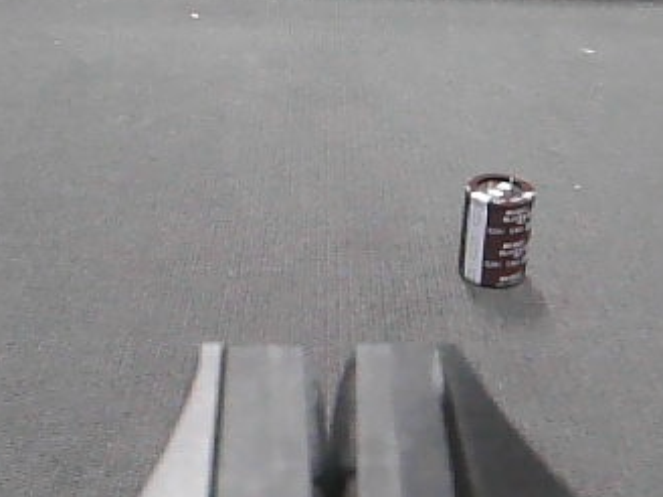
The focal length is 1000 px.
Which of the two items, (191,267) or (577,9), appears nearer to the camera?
(191,267)

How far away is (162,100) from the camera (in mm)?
621

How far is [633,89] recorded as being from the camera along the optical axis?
2.172ft

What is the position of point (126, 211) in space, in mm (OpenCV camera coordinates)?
(-101, -18, 490)

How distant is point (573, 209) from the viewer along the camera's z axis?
508 millimetres

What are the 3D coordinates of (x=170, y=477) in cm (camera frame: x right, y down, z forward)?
(-1.5, 2.1, 9.4)

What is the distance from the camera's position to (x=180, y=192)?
51.0 centimetres

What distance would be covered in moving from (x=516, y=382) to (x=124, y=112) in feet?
1.059

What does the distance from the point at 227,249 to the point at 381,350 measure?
1.164ft

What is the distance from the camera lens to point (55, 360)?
15.11 inches

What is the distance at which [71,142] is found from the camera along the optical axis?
0.559m

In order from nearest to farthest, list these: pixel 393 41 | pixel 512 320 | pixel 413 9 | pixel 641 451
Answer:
pixel 641 451 < pixel 512 320 < pixel 393 41 < pixel 413 9

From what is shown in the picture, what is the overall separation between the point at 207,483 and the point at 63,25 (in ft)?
2.319

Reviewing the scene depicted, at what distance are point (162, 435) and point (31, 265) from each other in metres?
0.122

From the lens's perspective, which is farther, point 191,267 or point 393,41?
point 393,41

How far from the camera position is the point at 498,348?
0.401 meters

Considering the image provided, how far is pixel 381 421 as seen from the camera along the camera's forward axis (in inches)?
3.92

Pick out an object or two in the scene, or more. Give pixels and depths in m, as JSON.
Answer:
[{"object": "cylindrical capacitor", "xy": [496, 229], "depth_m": 0.429}]
